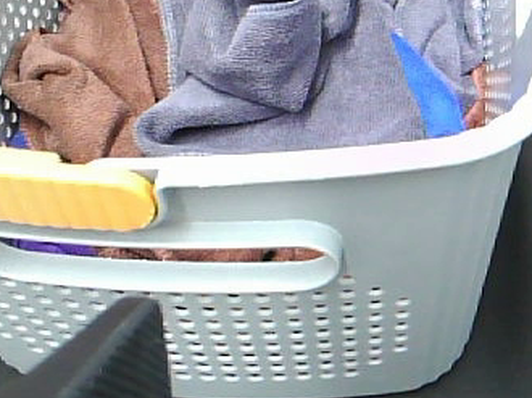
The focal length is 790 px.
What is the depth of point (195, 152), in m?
0.384
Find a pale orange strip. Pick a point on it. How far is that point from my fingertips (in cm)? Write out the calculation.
Where the fingertips would meet: pixel (378, 344), depth ≈ 12.1 cm
Pale orange strip: pixel (12, 195), depth ≈ 22.2 cm
Forward = object depth − fingertip depth = 22.2 − 12.1 = 10.1 cm
Right of the fingertips ≈ -10.2 cm
Down from the fingertips ≈ -1.5 cm
Total distance = √(forward² + right² + down²) = √(10.1² + (-10.2)² + (-1.5)²) = 14.4 cm
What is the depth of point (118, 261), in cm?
27.3
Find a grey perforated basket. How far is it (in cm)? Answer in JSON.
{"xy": [268, 332], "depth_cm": 30.7}
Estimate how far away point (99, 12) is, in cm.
44.8
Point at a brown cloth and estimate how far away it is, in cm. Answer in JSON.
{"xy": [84, 49], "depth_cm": 42.7}
